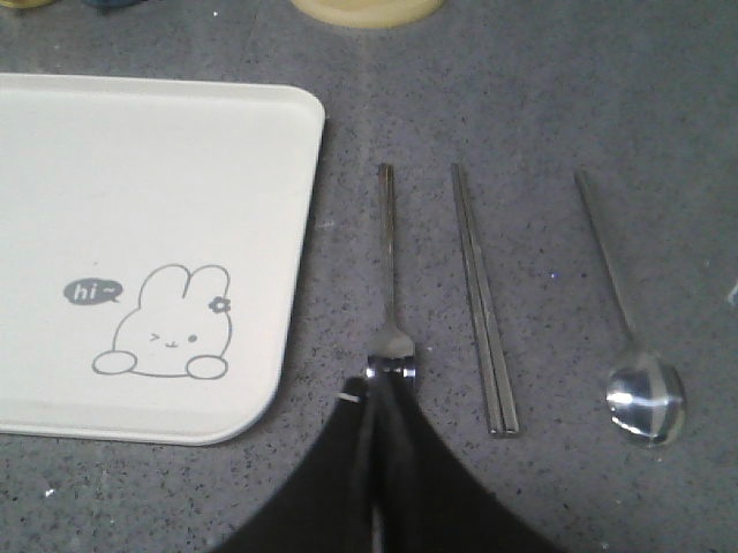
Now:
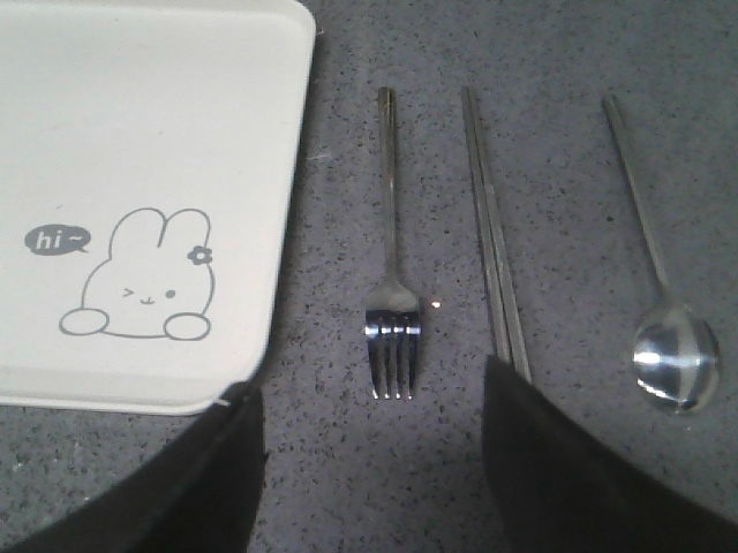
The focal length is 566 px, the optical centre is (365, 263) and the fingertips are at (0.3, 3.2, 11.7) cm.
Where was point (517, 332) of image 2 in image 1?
[502, 373]
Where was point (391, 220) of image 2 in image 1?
[390, 275]
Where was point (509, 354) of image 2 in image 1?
[496, 392]
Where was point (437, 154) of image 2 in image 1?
[430, 220]
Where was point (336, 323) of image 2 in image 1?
[340, 364]
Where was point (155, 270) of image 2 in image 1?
[179, 317]
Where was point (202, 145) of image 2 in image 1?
[223, 211]
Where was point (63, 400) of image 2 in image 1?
[94, 432]
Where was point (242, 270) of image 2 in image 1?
[257, 317]
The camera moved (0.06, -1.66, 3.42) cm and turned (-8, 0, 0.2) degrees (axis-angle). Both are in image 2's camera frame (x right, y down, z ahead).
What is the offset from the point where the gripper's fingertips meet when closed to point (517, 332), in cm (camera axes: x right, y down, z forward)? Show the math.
Match in image 1: (502, 373)
Lens distortion: small
Corrected for the turn = (502, 373) rotated by (8, 0, -0.2) degrees = (500, 292)
Shift in y = 292 - 332 = -40 px
Pixels from centre = 292 - 263 = 29 px
Depth = (focal length * move down - pixels from centre * move ahead) / shift = (566 * (-1.66) - 29 * 3.42) / (-40) = (-939.56 - 99.18) / (-40) = -1038.74 / (-40) = 26.0 cm
Right of the camera = (x - centre x) * depth / focal length = (517 - 365) * 26.0 / 566 = 7.0 cm
Down from the camera = (y - centre y) * depth / focal length = (332 - 263) * 26.0 / 566 = 3.2 cm
From the fingertips = (right, down, depth) - fingertips = (7.0, 3.2, 26.0) - (0.3, 3.2, 11.7) = (6.7, 0.0, 14.3) cm
If I closed now, would that point be between the fingertips? no
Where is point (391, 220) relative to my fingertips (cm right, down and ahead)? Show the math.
Match in image 1: (390, 275)
Lens distortion: small
Corrected for the turn = (390, 275) rotated by (8, 0, -0.2) degrees = (390, 196)
Shift in y = 196 - 220 = -24 px
Pixels from centre = 196 - 263 = -67 px
Depth = (focal length * move down - pixels from centre * move ahead) / shift = (566 * (-1.66) - (-67) * 3.42) / (-24) = (-939.56 - (-229.14)) / (-24) = -710.42 / (-24) = 29.6 cm
Right of the camera = (x - centre x) * depth / focal length = (391 - 365) * 29.6 / 566 = 1.4 cm
Down from the camera = (y - centre y) * depth / focal length = (220 - 263) * 29.6 / 566 = -2.2 cm
From the fingertips = (right, down, depth) - fingertips = (1.4, -2.2, 29.6) - (0.3, 3.2, 11.7) = (1.1, -5.4, 17.9) cm
If I closed now, would that point be between the fingertips? no
